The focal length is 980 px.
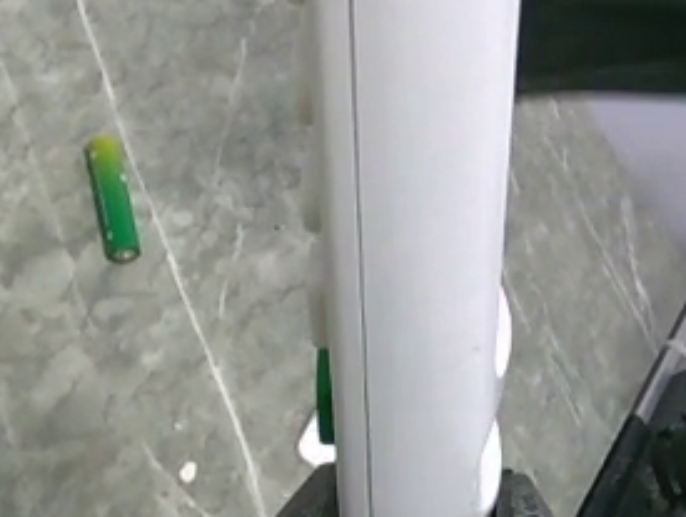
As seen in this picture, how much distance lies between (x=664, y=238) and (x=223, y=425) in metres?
0.490

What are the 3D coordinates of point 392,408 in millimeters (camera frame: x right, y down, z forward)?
(5, 15, 100)

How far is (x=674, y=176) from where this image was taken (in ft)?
2.482

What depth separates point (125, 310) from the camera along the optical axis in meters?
0.324

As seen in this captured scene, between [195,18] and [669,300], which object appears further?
[669,300]

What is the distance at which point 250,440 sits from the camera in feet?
1.089

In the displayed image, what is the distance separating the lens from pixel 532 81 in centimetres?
24.7

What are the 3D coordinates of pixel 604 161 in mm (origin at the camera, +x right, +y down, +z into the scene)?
(191, -71, 705)

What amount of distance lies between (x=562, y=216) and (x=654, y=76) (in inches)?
14.44

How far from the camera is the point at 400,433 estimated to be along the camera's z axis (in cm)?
10.2

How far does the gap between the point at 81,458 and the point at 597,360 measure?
33.8cm

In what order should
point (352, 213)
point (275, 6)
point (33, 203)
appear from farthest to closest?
1. point (275, 6)
2. point (33, 203)
3. point (352, 213)

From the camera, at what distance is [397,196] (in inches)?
3.43

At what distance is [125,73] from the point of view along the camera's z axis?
383mm

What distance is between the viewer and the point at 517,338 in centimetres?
49.0

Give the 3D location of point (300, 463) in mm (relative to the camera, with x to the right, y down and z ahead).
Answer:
(-15, 72, 342)

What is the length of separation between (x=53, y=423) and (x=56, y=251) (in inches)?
2.33

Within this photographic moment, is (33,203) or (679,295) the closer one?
(33,203)

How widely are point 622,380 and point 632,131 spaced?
0.898 ft

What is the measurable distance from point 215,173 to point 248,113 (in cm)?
4.6

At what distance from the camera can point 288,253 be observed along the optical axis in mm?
397

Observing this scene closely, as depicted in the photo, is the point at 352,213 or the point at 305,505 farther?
the point at 305,505

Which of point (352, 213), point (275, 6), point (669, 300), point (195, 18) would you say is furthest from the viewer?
point (669, 300)
